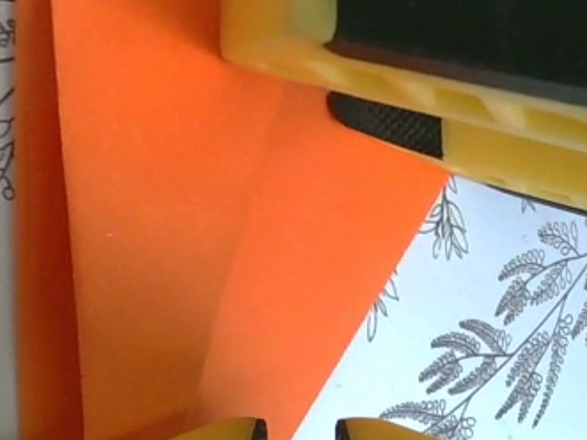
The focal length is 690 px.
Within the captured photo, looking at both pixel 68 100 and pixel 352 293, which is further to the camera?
pixel 352 293

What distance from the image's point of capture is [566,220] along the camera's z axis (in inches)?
6.69

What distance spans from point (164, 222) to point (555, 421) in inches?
4.49

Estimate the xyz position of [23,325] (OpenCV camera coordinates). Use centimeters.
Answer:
(-3.5, 1.4, 9.1)

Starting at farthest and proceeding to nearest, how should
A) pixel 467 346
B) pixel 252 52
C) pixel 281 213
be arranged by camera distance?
pixel 467 346, pixel 281 213, pixel 252 52

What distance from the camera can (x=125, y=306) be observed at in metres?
0.093

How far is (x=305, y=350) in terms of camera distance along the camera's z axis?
0.115m

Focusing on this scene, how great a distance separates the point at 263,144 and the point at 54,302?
0.039 meters

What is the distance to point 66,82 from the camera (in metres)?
0.092

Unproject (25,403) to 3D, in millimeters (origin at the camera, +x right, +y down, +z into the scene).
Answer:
(-35, 24, 91)

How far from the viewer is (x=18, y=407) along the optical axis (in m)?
0.090

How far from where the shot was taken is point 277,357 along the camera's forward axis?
0.366 feet

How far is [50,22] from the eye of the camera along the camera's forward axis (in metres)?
0.094

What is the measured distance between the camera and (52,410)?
0.093 meters

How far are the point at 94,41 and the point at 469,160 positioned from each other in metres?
0.065

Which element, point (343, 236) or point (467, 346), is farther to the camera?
point (467, 346)

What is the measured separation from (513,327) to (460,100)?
94 mm

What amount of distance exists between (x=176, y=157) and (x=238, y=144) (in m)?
0.011

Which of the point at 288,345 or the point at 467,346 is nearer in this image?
the point at 288,345

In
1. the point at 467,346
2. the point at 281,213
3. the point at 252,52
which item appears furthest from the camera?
the point at 467,346

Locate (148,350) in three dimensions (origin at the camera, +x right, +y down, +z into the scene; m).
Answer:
(-0.020, 0.018, 0.095)

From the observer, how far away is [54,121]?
0.094m

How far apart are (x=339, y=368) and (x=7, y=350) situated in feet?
0.187
